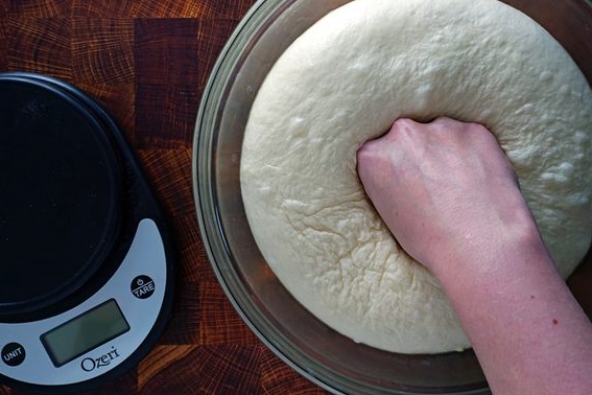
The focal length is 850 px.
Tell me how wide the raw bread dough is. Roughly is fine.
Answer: 198 millimeters
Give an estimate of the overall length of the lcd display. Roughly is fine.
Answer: 50 millimeters
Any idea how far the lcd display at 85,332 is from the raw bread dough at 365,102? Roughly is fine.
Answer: 224 millimeters
